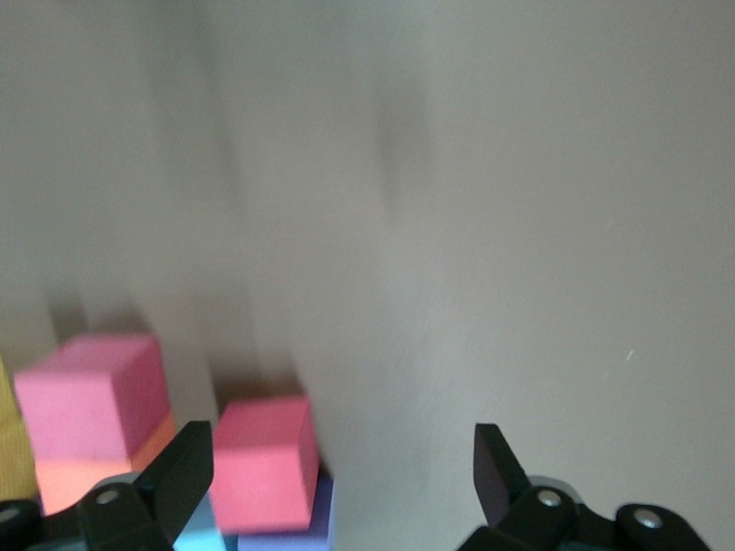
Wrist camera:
**Please report the distance between the fingertips and the yellow block @ column 21, row 464. Say it as you would aloud.**
thirty-one centimetres

**gripper to the blue block @ column 323, row 511: go left or go right?**
left

**What is the fingertip distance to the orange block @ column 64, row 479? Say it as you would aloud.**
twenty-two centimetres

